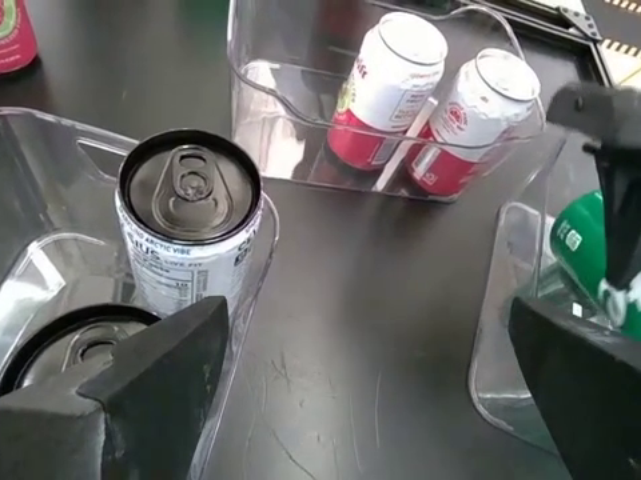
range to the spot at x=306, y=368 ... 305 mm
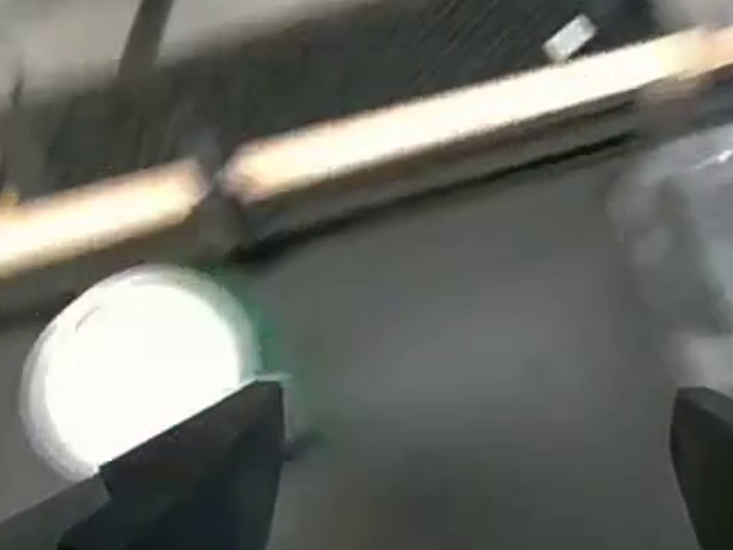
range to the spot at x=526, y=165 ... 335 mm
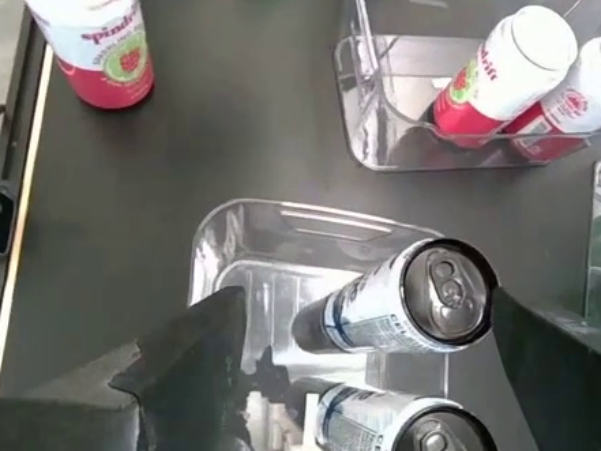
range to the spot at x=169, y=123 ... 379 mm
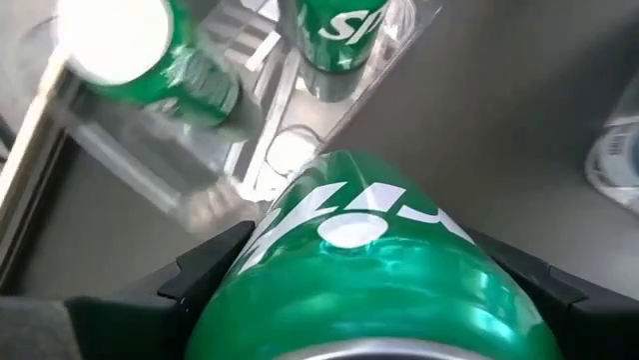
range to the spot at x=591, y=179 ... 293 mm
